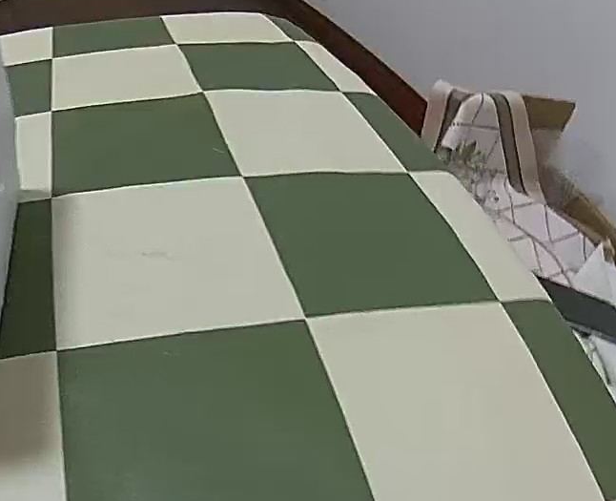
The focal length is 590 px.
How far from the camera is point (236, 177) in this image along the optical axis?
0.793 ft

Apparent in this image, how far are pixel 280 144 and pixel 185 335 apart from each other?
0.409 feet

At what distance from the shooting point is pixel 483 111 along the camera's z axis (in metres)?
0.718

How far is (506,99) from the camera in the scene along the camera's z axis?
731 millimetres

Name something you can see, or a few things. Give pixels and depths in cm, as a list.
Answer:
- checkered tablecloth (187, 435): 14.5 cm
- phone (595, 316): 62.1 cm

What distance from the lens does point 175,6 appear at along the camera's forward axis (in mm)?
1872

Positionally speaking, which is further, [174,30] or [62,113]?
[174,30]

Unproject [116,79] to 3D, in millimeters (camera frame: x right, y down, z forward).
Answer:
(-99, -100, 309)

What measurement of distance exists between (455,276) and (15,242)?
161 mm

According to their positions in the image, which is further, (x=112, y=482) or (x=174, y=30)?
(x=174, y=30)

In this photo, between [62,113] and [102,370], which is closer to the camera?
[102,370]

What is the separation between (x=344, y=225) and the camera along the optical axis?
0.746 ft

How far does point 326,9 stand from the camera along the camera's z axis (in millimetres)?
1674

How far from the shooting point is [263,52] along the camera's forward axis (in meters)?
0.361

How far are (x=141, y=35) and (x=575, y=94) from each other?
0.738 meters

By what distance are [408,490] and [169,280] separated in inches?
3.94

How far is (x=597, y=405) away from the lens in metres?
0.183

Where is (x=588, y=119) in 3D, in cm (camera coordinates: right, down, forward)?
(44.5, -23.1, 84.3)
